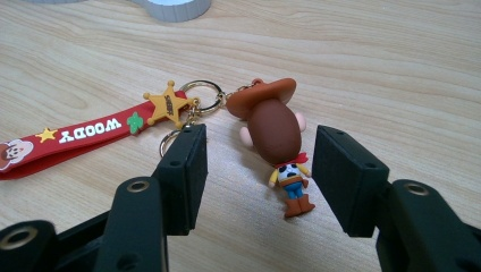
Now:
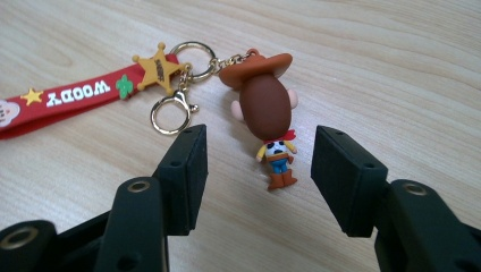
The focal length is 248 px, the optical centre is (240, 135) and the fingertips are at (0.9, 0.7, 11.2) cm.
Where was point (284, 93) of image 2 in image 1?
[291, 116]
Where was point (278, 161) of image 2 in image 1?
[292, 185]
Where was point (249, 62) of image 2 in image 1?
[254, 88]
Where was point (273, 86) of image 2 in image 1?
[280, 109]
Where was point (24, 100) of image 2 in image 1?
[38, 138]
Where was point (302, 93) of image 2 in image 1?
[310, 120]
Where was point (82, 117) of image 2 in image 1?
[92, 154]
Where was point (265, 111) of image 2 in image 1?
[273, 133]
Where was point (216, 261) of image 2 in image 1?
out of view
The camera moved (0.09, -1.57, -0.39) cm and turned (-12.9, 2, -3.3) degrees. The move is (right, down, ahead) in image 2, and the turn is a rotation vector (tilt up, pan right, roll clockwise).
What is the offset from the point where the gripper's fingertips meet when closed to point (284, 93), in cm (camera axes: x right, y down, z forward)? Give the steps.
Same point in image 1: (291, 116)
Lens distortion: small
Corrected for the turn = (291, 116) rotated by (12.9, -2, 3.3) degrees = (287, 61)
Parallax in y = 61 - 93 = -32 px
Pixels from centre = 61 - 135 = -74 px
Depth = (focal length × move down - pixels from centre × move ahead) / parallax = (248 × (-1.57) - (-74) × (-0.39)) / (-32) = (-389.36 - 28.86) / (-32) = -418.22 / (-32) = 13.1 cm
Right of the camera = (x - centre x) × depth / focal length = (284 - 240) × 13.1 / 248 = 2.3 cm
Down from the camera = (y - centre y) × depth / focal length = (93 - 135) × 13.1 / 248 = -2.2 cm
From the fingertips = (right, down, depth) - fingertips = (2.3, -2.2, 13.1) - (0.9, 0.7, 11.2) = (1.4, -2.9, 1.9) cm
If I closed now, would that point be between the fingertips? no
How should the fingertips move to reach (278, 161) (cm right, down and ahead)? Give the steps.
Same point in image 1: (292, 185)
Lens distortion: small
Corrected for the turn = (292, 185) rotated by (12.9, -2, 3.3) degrees = (281, 131)
Parallax in y = 131 - 161 = -30 px
Pixels from centre = 131 - 135 = -4 px
Depth = (focal length × move down - pixels from centre × move ahead) / parallax = (248 × (-1.57) - (-4) × (-0.39)) / (-30) = (-389.36 - 1.56) / (-30) = -390.92 / (-30) = 13.0 cm
Right of the camera = (x - centre x) × depth / focal length = (278 - 240) × 13.0 / 248 = 2.0 cm
Down from the camera = (y - centre y) × depth / focal length = (161 - 135) × 13.0 / 248 = 1.4 cm
From the fingertips = (right, down, depth) - fingertips = (2.0, 1.4, 13.0) - (0.9, 0.7, 11.2) = (1.1, 0.7, 1.8) cm
If I closed now, would that point be between the fingertips? maybe
